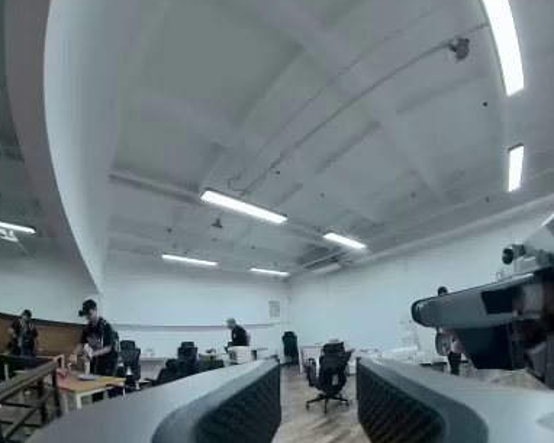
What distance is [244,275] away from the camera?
7.094 metres

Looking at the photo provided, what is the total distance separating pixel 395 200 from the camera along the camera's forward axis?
453.3cm

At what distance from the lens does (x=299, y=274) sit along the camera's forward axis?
717.8 centimetres

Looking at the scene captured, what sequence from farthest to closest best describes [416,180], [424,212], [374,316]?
1. [374,316]
2. [424,212]
3. [416,180]

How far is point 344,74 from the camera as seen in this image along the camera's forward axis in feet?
7.705

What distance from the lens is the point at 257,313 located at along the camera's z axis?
663.9cm

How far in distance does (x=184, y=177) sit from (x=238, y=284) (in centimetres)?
417.4

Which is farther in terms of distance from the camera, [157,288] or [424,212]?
[157,288]

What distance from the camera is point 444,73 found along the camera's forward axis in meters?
2.088

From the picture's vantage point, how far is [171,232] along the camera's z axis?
5.179 metres

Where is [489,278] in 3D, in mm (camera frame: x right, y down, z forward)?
(4392, 1062, 3114)

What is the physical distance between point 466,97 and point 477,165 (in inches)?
73.18

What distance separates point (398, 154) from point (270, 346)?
608.5 centimetres

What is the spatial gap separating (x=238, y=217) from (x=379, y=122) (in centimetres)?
312.2

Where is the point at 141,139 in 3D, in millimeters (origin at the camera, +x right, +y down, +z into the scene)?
(-1911, -1173, 2916)

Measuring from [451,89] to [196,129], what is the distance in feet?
11.312

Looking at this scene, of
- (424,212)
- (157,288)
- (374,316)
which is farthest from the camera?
(157,288)

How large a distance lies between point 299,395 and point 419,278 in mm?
3867

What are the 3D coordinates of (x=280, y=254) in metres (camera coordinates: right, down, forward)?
(0.097, 1.004, 6.745)

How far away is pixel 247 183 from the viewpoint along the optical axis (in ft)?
13.057

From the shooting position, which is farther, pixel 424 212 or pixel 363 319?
pixel 363 319

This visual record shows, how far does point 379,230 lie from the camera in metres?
5.231

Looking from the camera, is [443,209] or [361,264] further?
[361,264]
